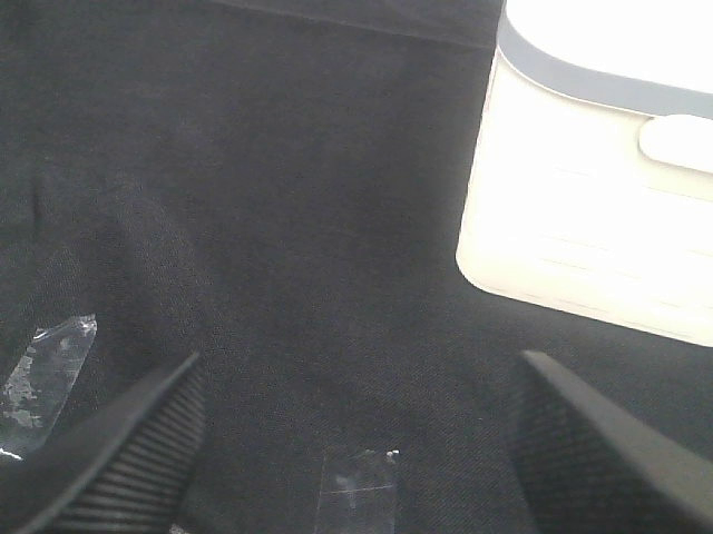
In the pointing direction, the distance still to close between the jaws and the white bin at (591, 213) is 20.8 cm.
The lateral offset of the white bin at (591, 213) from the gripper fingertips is 14.1 cm right.
